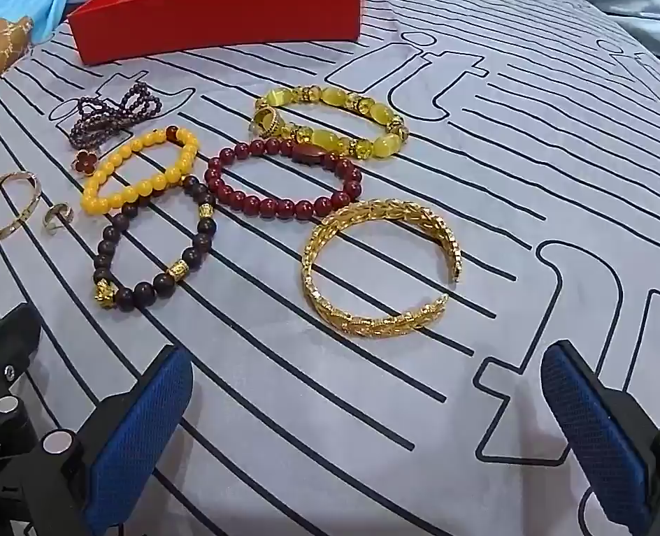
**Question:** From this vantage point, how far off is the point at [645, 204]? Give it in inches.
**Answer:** ~6.6 inches.

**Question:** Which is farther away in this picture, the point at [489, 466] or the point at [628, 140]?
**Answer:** The point at [628, 140].

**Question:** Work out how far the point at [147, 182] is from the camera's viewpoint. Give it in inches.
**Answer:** ~7.1 inches.

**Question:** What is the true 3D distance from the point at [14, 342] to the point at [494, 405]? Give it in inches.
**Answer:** ~6.3 inches.

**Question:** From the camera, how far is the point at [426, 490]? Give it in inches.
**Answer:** ~4.3 inches.

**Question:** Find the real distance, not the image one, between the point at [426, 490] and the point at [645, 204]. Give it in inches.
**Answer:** ~6.6 inches.

